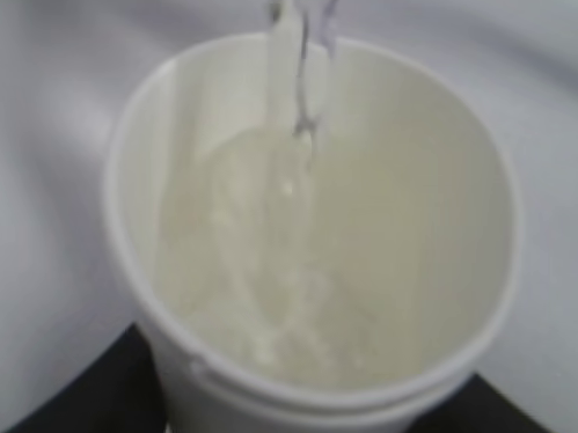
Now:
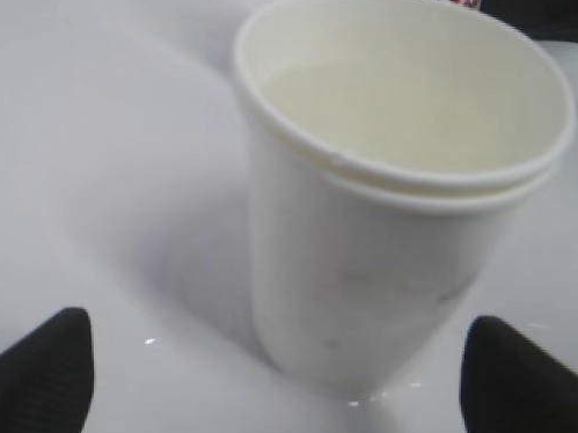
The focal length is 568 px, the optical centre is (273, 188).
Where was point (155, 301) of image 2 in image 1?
hidden
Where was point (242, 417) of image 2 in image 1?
out of view
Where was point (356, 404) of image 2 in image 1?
out of view
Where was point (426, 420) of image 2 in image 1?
out of view
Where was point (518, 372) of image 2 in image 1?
on the gripper
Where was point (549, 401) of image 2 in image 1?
on the gripper
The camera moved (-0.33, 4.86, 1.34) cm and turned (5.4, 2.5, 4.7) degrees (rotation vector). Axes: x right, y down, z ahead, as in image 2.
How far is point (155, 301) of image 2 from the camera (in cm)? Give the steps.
In image 1: hidden, so can't triangulate
Estimated depth: about 16.2 cm
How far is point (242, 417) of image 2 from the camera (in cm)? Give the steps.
In image 1: out of view, so can't triangulate
Estimated depth: about 13.7 cm
